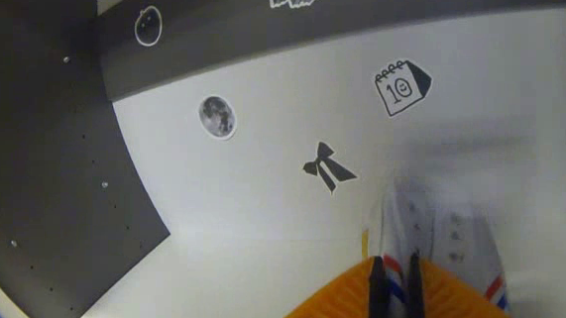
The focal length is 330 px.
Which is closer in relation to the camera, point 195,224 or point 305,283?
point 305,283

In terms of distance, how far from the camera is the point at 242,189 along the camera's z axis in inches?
12.54

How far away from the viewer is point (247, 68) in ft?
0.85

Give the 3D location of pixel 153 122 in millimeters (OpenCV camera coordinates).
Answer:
(-151, -41, 333)

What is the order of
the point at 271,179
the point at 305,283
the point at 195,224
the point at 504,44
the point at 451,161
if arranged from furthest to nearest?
the point at 195,224 → the point at 271,179 → the point at 305,283 → the point at 451,161 → the point at 504,44

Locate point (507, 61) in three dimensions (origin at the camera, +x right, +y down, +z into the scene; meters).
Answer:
(0.158, -0.080, 0.173)

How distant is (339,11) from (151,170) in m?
0.30

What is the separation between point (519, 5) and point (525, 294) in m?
0.24

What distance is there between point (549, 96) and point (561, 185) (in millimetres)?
96

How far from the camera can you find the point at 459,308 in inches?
3.57

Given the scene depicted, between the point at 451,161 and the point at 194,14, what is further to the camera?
the point at 194,14

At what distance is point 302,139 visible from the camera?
0.876ft

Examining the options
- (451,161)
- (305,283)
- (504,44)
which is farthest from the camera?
(305,283)

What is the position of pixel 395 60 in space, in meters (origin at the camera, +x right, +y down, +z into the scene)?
(0.080, -0.082, 0.209)

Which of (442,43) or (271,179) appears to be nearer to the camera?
(442,43)

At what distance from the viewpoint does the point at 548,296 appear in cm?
13.5

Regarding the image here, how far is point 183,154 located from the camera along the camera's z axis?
331mm

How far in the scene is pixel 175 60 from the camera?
0.29 m

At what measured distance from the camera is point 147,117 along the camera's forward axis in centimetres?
33.4

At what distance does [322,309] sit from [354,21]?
211mm

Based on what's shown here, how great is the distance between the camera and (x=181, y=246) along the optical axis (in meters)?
0.38

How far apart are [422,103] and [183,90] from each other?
0.22 meters

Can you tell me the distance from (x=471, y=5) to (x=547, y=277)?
0.24 m
